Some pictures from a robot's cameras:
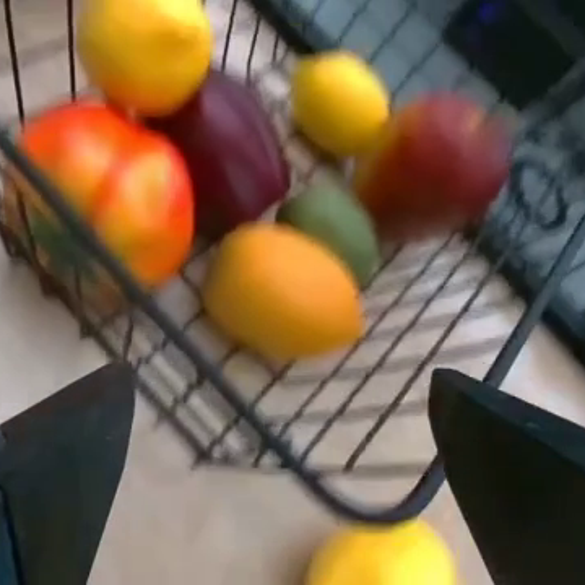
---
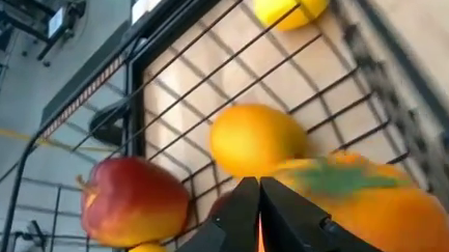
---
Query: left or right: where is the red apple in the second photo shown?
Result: left
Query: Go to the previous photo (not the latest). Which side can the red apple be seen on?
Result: right
